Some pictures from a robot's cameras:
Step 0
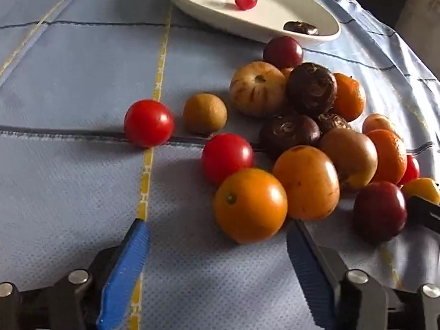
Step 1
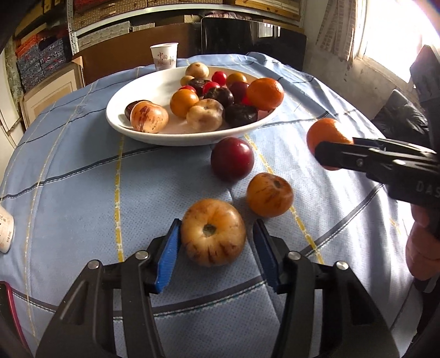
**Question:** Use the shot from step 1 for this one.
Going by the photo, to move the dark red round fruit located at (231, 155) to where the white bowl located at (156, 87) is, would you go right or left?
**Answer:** left

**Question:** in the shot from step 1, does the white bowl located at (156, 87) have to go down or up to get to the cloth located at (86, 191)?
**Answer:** down

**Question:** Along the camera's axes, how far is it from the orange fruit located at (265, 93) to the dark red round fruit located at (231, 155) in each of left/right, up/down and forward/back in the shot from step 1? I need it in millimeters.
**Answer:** 43 mm left, 80 mm down, 31 mm back

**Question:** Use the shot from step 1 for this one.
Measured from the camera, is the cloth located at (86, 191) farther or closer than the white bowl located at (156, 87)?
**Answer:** closer

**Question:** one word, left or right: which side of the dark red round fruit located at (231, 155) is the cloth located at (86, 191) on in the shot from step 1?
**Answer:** left

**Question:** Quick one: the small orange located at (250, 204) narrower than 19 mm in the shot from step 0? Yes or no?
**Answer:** no

